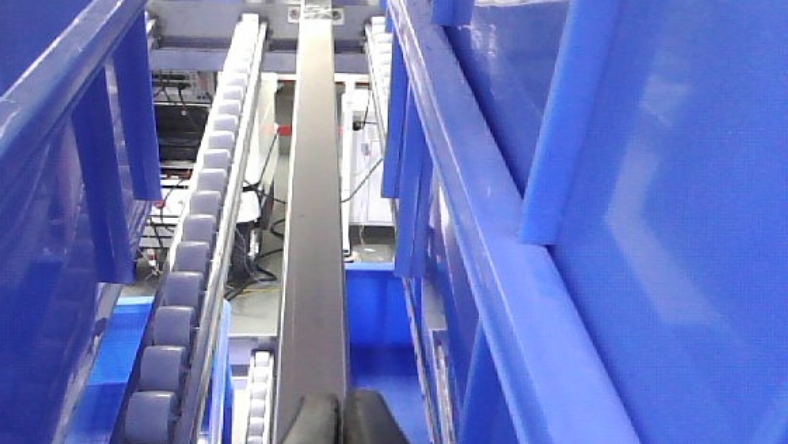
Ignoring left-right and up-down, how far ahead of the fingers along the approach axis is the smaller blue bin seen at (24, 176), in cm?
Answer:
around 14.0 centimetres
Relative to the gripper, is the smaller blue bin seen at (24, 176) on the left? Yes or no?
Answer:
yes
